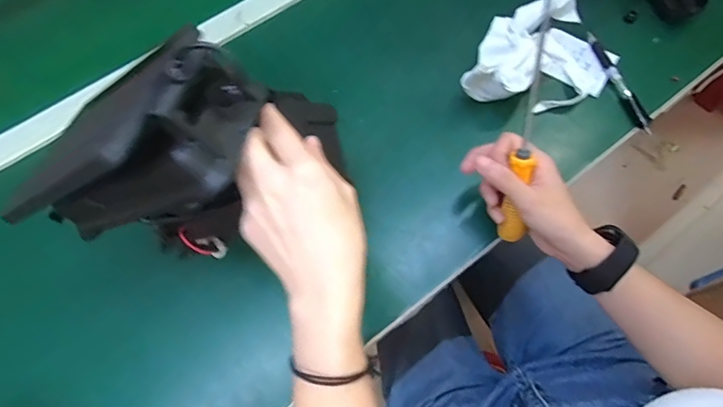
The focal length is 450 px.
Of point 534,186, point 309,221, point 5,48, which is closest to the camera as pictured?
point 309,221

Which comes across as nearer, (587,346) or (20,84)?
(587,346)

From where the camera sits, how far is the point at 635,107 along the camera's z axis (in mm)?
468

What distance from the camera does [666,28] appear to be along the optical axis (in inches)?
19.58

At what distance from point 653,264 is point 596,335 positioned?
0.812 m

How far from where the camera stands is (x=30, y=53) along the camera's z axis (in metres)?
0.938

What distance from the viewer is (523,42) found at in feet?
1.537

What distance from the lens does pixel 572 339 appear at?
0.537m

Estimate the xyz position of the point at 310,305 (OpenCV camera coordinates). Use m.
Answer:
(-0.033, 0.067, 0.311)

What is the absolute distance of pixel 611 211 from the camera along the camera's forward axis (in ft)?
3.815

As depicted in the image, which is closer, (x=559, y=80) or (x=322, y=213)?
(x=322, y=213)

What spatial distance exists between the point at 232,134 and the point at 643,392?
1.488ft

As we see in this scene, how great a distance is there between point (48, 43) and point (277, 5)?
0.610m

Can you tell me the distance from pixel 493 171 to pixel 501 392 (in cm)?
28.2

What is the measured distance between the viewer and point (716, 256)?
42.70 inches

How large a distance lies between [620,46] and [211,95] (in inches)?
20.16

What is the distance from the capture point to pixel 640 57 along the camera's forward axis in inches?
21.11

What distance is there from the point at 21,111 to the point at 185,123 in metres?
0.913

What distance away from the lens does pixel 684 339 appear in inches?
14.52

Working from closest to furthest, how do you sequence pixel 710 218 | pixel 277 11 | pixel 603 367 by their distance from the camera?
1. pixel 603 367
2. pixel 277 11
3. pixel 710 218

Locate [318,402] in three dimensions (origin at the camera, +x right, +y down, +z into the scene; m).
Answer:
(-0.029, 0.141, 0.334)

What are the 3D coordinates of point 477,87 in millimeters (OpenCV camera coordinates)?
(130, -130, 484)
